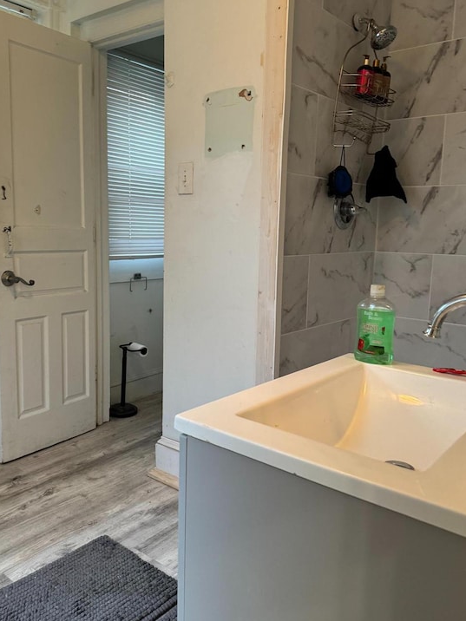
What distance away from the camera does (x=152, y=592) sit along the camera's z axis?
166 centimetres

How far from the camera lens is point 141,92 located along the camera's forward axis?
327 cm

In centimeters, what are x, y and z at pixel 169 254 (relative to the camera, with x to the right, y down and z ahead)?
(-29, -26, 230)

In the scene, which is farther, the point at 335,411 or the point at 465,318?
the point at 465,318

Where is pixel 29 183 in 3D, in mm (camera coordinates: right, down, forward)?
(-1000, -623, 2434)

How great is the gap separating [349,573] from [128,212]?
2.89 metres

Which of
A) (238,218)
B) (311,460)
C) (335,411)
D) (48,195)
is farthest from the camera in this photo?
(48,195)

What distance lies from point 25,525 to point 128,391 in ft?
4.77

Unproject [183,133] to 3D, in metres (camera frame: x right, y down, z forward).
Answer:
(-0.22, -0.78, 2.19)

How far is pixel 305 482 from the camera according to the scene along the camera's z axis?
778 millimetres

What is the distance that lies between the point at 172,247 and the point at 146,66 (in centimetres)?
168

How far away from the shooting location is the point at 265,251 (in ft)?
6.37

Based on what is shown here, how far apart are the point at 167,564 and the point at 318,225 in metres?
1.40

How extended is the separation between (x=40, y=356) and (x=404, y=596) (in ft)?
7.42

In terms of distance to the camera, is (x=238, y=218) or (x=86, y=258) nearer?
(x=238, y=218)

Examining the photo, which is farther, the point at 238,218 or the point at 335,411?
the point at 238,218

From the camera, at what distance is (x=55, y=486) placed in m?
2.30

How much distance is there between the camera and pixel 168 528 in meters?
2.01

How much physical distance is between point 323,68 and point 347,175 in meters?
0.42

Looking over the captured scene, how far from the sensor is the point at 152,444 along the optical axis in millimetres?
2771

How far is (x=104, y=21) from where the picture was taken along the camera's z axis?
2.53 metres

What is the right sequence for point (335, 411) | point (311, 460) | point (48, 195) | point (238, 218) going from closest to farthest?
point (311, 460) < point (335, 411) < point (238, 218) < point (48, 195)

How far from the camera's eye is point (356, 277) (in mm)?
2358
